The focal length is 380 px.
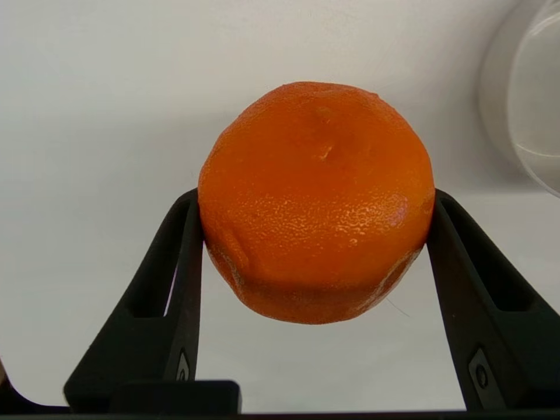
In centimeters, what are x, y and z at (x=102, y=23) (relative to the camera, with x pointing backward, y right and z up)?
(-23.0, -10.7, 11.3)

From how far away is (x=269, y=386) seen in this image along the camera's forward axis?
1.009ft

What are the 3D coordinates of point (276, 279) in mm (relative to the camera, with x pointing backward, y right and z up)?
(-94, -1, -17)

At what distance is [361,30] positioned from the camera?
8.37 inches

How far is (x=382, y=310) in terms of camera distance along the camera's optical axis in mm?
271

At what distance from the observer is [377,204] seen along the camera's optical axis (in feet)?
0.30

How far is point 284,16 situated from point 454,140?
124 mm

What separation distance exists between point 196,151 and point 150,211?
2.23 inches

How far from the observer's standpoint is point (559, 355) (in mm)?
69

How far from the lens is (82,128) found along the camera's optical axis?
254 mm

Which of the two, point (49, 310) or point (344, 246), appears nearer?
point (344, 246)

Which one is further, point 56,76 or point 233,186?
point 56,76

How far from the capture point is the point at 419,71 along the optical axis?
0.707 feet

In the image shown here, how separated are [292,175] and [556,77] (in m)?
0.20

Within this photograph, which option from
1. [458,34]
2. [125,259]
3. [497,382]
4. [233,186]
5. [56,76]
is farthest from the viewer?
[125,259]

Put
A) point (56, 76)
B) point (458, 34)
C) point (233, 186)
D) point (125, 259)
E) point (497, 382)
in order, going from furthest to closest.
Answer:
point (125, 259)
point (56, 76)
point (458, 34)
point (233, 186)
point (497, 382)

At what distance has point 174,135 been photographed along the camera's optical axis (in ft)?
0.81

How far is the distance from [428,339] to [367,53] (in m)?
0.20

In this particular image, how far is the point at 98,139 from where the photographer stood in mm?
255

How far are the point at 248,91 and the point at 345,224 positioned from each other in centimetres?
16.5

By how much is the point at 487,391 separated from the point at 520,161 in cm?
14.3

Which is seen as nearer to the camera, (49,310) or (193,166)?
(193,166)

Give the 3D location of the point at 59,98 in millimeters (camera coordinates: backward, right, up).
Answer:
(-249, -144, 73)
